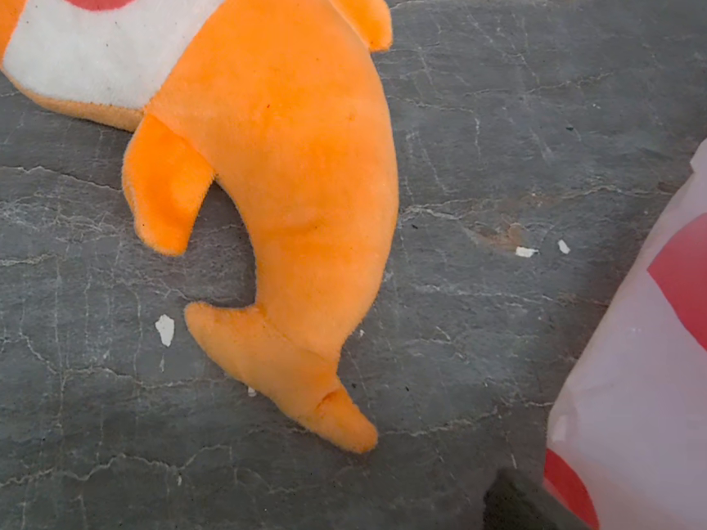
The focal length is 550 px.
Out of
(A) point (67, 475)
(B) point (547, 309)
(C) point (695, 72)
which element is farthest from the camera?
(C) point (695, 72)

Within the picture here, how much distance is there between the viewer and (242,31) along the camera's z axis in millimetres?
159

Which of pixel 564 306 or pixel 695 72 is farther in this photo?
pixel 695 72

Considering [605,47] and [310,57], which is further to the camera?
[605,47]

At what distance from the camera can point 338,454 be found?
0.170 metres

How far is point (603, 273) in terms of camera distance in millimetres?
219

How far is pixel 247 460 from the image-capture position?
16.3 centimetres

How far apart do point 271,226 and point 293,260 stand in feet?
0.044

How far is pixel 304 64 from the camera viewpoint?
6.41 inches

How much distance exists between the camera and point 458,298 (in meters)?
0.204

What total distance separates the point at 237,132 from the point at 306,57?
0.029 m

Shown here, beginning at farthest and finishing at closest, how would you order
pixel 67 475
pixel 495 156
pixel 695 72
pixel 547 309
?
pixel 695 72, pixel 495 156, pixel 547 309, pixel 67 475

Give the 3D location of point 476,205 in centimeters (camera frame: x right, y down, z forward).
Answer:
(4.3, -2.2, 22.7)

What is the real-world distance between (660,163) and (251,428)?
0.190 meters

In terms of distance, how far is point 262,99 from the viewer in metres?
0.160

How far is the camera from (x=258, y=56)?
0.160 meters

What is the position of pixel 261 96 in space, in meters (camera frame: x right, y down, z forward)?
(-0.028, -0.048, 0.160)

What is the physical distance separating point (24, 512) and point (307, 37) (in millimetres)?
154

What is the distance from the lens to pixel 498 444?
181 millimetres

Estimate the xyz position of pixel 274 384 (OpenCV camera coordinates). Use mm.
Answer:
(-24, 32, 161)

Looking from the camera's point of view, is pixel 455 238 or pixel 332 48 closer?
pixel 332 48

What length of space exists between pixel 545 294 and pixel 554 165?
0.059 meters

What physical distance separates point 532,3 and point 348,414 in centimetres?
23.4
